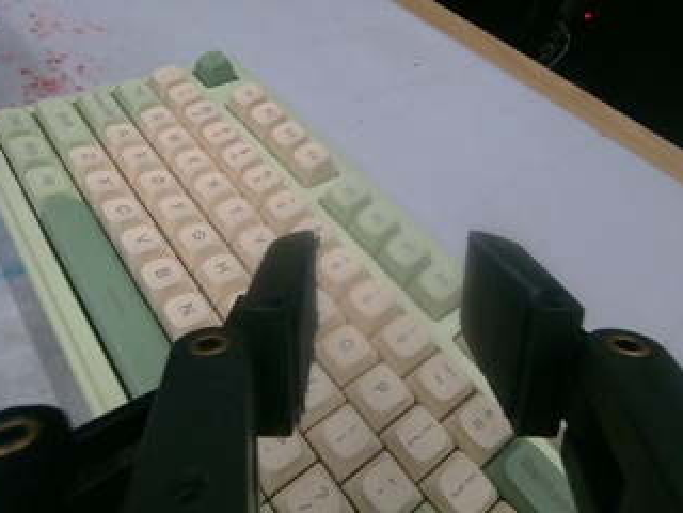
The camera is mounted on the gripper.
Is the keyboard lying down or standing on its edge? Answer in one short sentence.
The keyboard is lying down on the table.

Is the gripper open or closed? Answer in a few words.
It is open.

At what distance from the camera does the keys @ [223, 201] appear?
20.1 centimetres.

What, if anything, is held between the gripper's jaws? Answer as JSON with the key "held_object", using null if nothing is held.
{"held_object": null}

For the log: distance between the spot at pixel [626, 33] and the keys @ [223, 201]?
172.3 centimetres.

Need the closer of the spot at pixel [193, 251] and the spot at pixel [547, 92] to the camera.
The spot at pixel [193, 251].

